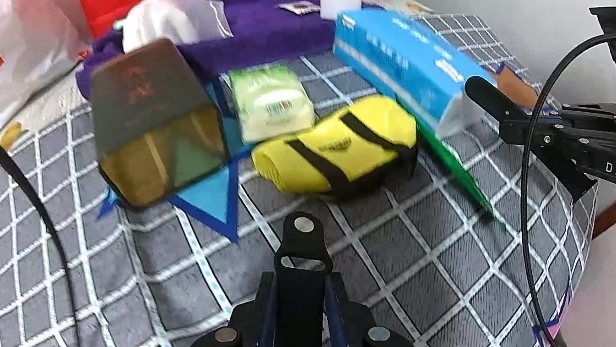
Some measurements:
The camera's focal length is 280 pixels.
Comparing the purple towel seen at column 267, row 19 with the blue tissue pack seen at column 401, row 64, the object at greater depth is the purple towel.
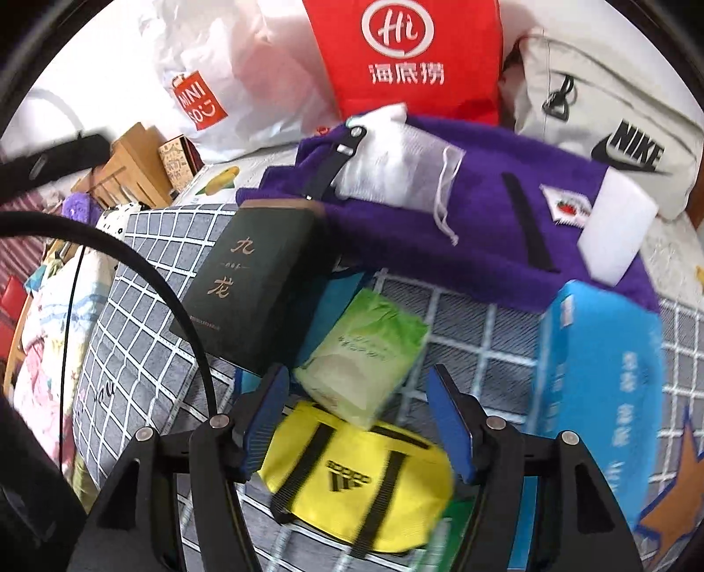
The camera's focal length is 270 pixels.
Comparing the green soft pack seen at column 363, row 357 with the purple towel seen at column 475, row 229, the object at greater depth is the purple towel.
